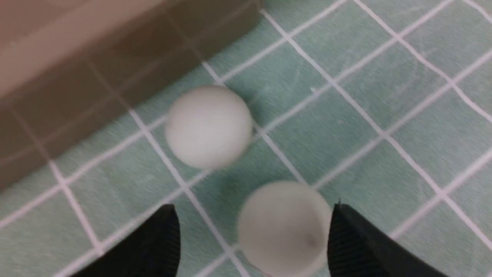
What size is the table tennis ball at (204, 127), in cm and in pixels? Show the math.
Actual span ~ 4.0 cm
Endpoints: (165, 127), (252, 127)
Span in the image = 252 - 165 = 87 px
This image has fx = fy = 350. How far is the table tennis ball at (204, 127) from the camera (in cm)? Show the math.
Depth = focal length * actual span / span in the image = 350 * 4.0 / 87 = 16.1 cm
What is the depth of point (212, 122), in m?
0.149
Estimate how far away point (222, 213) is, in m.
0.170
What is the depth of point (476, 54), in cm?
19.8
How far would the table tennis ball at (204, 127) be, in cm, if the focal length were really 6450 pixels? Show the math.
Depth = focal length * actual span / span in the image = 6450 * 4.0 / 87 = 296.6 cm
